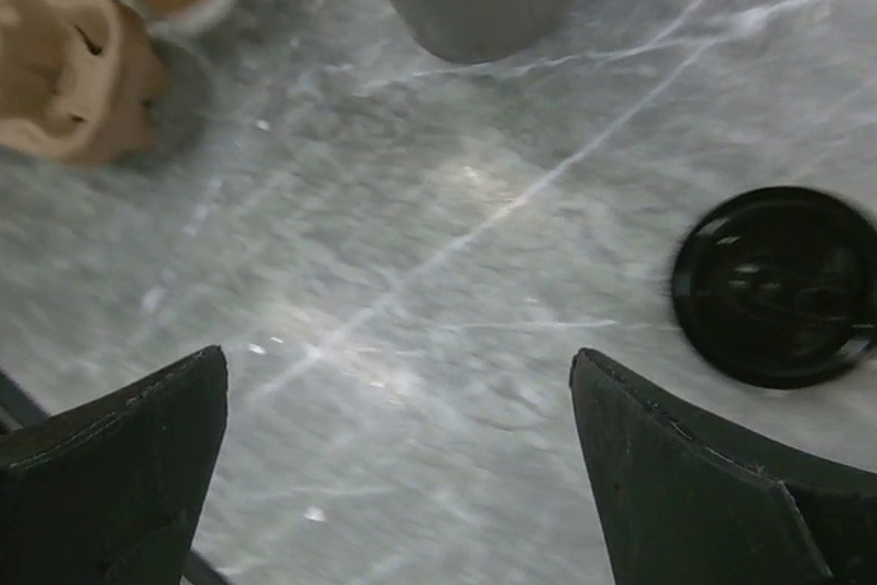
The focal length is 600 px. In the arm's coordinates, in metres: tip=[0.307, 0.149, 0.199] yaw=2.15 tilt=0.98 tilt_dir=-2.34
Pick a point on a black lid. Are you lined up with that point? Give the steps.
Black lid: pixel (782, 275)
Going straight down, the gripper lands at: (522, 342)
Gap right in the image ≈ 0.123 m
Gap up in the image ≈ 0.033 m
Image right, in the arm's axes = (cos(yaw), sin(yaw)) = (cos(2.15), sin(2.15)) = (-0.547, 0.837)
Image up, in the arm's axes = (-sin(yaw), cos(yaw)) = (-0.837, -0.547)
Move = gap right × image right + gap up × image up = 0.123 × (-0.547, 0.837) + 0.033 × (-0.837, -0.547) = (-0.095, 0.085) m
New position = tip + move = (0.307, 0.149) + (-0.095, 0.085) = (0.212, 0.234) m
Distance to move = √((-0.095)² + 0.085²) = 0.127 m
Lined up (within 0.02 m)? 0.127 ≥ 0.02, so no
